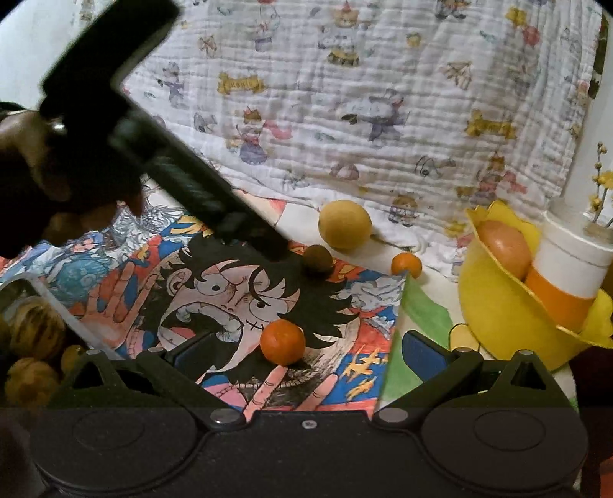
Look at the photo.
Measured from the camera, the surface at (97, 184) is 12 cm away.
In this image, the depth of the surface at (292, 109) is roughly 32 cm.
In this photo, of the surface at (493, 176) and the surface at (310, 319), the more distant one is the surface at (493, 176).
